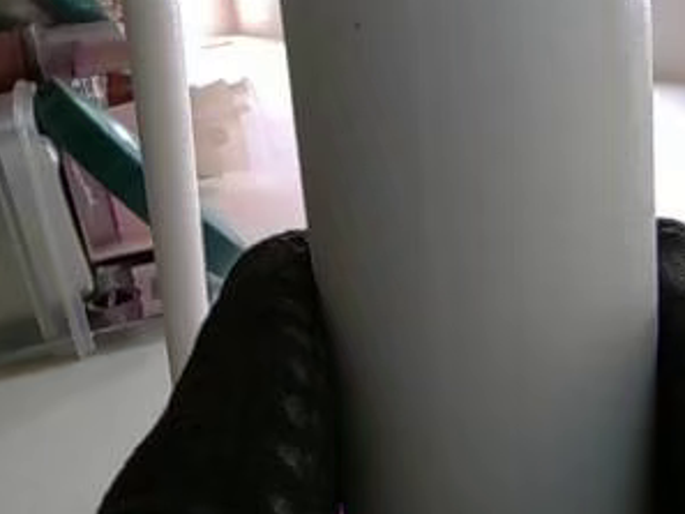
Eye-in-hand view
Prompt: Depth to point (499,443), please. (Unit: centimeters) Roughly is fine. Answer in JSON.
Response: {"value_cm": 7}

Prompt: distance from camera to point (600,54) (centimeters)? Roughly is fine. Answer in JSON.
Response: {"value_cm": 7}

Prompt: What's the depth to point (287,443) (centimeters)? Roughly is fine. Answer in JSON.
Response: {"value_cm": 7}

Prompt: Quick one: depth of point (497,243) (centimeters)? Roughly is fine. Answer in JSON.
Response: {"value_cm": 7}

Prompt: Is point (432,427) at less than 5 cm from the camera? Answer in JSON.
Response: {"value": false}

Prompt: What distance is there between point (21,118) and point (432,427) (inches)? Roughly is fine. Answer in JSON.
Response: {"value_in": 36}

